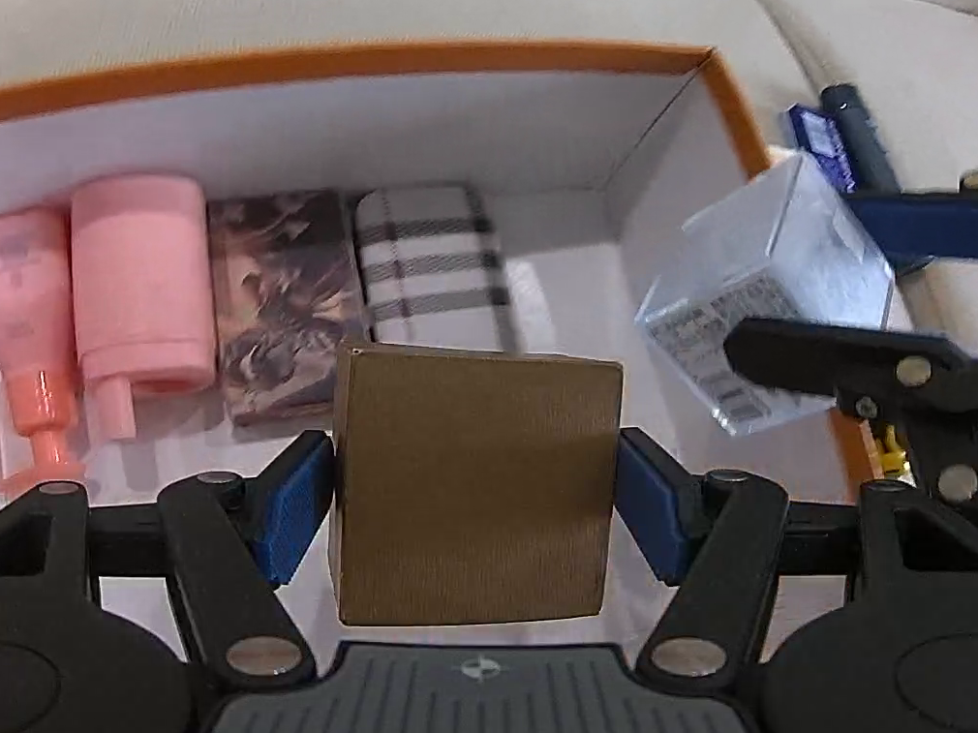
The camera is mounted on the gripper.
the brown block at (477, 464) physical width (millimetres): 50
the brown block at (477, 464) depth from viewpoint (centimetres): 13
